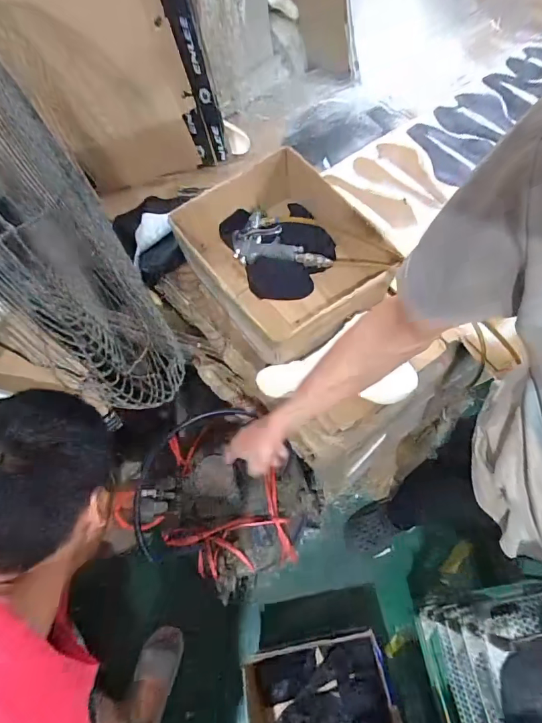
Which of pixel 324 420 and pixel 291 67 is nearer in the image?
pixel 324 420

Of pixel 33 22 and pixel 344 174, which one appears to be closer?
pixel 33 22

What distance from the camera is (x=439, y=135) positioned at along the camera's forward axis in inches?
37.82

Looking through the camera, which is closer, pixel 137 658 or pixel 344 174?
pixel 344 174

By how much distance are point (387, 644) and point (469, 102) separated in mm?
1516

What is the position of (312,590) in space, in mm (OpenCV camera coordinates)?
(130, 695, 1264)

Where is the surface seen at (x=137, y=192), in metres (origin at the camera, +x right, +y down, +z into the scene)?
(-0.316, -0.404, 0.968)

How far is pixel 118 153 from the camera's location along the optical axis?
2.839 feet

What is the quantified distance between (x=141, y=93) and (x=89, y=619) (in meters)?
1.359

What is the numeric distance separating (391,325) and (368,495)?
104.7cm

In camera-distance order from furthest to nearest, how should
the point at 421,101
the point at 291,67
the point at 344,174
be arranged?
the point at 421,101 > the point at 291,67 > the point at 344,174

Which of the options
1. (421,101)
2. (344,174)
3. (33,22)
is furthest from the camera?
(421,101)

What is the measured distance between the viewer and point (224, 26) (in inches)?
35.66

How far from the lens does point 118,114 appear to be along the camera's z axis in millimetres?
789

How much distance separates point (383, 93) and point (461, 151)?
0.385 meters

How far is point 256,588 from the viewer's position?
1253 mm

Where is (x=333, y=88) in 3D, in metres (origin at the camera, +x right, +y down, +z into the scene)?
(0.170, -0.732, 1.056)

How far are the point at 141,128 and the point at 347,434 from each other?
72.5 cm

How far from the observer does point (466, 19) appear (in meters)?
1.164

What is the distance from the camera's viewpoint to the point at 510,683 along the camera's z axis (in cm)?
36.2

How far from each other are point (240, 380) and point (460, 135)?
79.5 cm

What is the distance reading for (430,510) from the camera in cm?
122.8

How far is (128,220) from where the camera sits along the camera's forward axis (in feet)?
2.843
